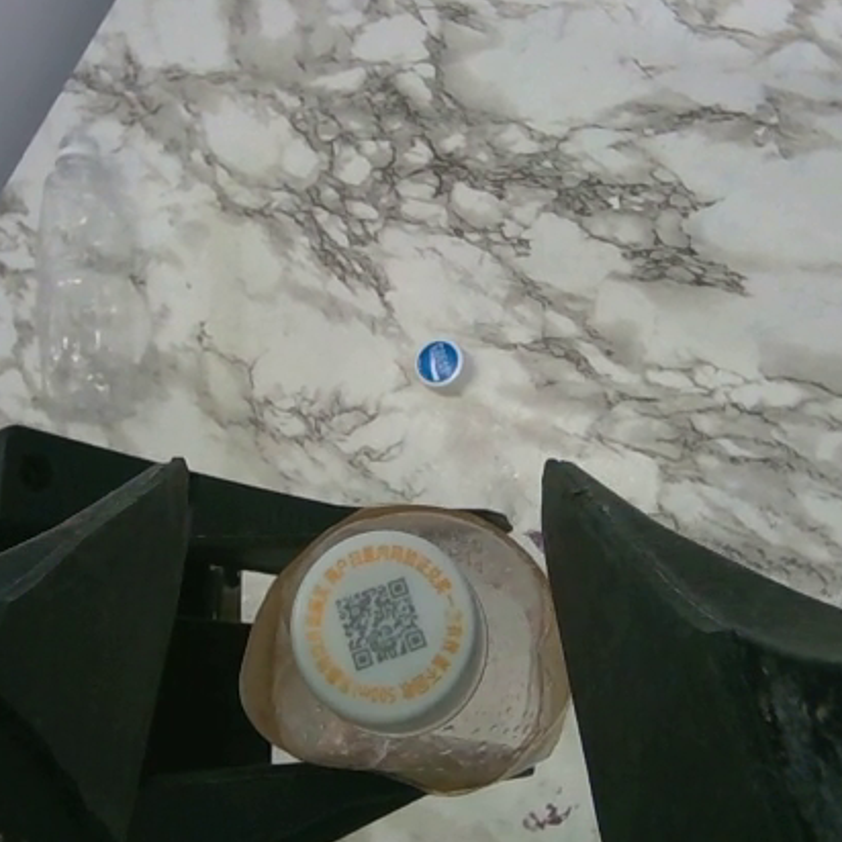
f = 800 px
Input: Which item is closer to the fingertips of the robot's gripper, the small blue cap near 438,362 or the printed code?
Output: The printed code
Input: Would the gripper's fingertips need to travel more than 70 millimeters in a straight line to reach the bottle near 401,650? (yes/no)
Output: No
